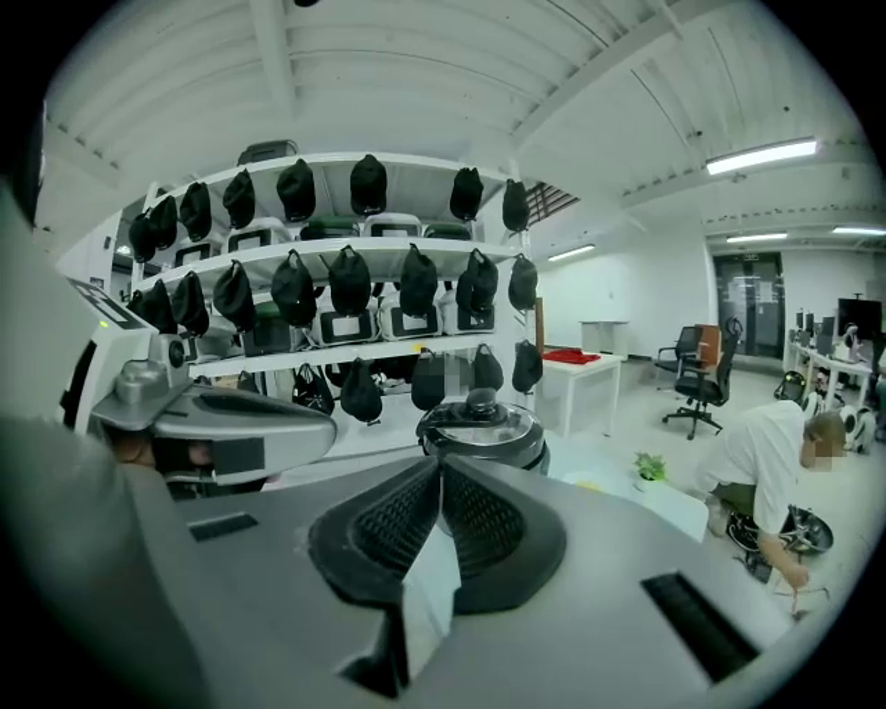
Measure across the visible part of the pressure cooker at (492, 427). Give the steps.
Actual size ≈ 23.3 cm
Edge pixels: (424, 415), (543, 436)
Size in the image = √((543 - 424)² + (436 - 415)²) = 121 px
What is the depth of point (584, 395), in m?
2.56
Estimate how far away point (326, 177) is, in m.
0.73
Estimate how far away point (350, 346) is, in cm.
77.6
